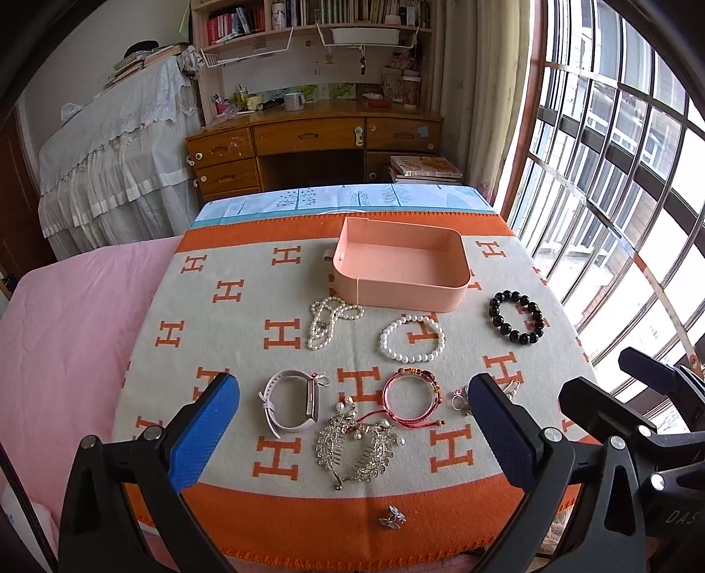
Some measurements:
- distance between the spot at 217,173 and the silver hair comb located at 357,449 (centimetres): 131.9
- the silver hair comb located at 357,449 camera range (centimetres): 23.3
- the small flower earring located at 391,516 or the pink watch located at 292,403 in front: small flower earring
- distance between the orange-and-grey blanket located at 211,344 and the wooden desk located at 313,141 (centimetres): 103.4
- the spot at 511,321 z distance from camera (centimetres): 32.5
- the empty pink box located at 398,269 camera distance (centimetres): 39.0
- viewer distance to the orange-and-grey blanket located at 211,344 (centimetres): 31.3
